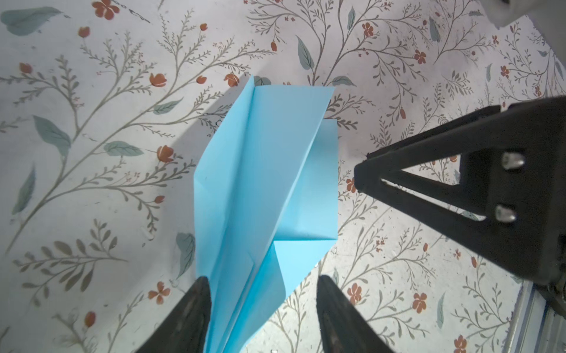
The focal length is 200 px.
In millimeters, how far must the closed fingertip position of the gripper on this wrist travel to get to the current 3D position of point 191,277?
69

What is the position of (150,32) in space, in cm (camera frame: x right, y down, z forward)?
(-8.9, -10.2, 15.2)

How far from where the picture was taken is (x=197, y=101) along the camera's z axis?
15.5cm

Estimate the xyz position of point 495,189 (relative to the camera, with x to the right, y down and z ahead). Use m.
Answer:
(0.100, 0.006, 0.086)

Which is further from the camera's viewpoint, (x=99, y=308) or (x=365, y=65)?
(x=365, y=65)

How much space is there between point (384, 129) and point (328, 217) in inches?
4.39

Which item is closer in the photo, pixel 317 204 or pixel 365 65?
pixel 317 204

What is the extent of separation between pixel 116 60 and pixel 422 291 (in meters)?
0.321

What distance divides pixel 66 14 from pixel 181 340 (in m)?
0.205

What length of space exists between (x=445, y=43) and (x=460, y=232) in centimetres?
27.8

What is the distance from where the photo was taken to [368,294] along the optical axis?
174 mm

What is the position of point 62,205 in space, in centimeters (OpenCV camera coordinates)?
(-12.7, 1.8, 12.3)

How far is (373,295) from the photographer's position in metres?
0.175

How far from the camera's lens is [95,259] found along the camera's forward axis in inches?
4.88

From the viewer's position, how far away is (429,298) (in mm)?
191

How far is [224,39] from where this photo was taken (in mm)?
168

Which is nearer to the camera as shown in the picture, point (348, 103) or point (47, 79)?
point (47, 79)

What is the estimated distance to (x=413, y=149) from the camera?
10.2cm

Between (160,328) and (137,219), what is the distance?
3.45 inches

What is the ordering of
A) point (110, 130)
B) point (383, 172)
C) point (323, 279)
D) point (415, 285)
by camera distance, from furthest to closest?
point (415, 285), point (110, 130), point (383, 172), point (323, 279)

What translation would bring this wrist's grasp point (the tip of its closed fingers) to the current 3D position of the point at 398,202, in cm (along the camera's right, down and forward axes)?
(7.5, -3.6, 1.6)

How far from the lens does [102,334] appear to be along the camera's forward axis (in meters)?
0.120

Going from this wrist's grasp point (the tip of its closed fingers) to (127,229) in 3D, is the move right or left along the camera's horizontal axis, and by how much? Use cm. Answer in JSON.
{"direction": "left", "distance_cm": 9.1}

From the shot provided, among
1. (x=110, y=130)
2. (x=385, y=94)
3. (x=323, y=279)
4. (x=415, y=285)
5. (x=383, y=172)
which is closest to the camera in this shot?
(x=323, y=279)

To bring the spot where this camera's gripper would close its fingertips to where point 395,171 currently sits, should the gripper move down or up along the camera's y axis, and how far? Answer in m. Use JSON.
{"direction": "up", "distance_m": 0.053}

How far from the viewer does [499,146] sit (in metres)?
0.079

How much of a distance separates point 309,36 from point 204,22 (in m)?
0.098
